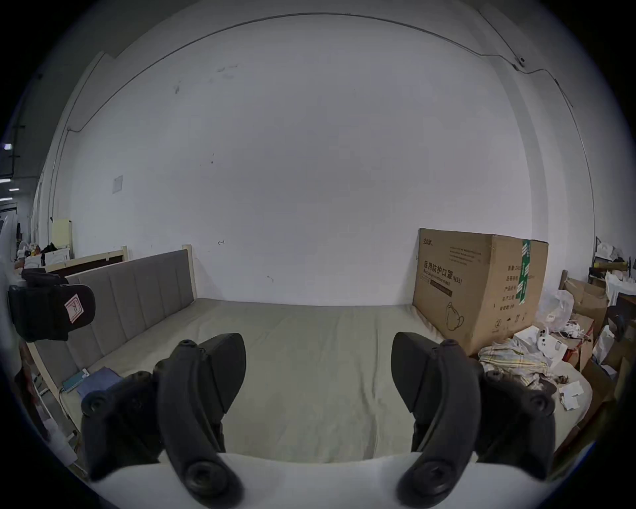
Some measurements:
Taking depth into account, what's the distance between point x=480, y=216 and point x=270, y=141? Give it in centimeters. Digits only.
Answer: 150.3
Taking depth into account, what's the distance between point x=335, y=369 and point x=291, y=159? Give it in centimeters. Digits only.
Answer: 108.2
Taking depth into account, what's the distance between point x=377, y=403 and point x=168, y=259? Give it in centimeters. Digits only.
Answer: 122.2
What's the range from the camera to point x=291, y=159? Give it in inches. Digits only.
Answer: 40.1
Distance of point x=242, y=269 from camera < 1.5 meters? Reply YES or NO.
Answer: YES.
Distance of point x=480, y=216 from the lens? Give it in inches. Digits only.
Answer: 38.6
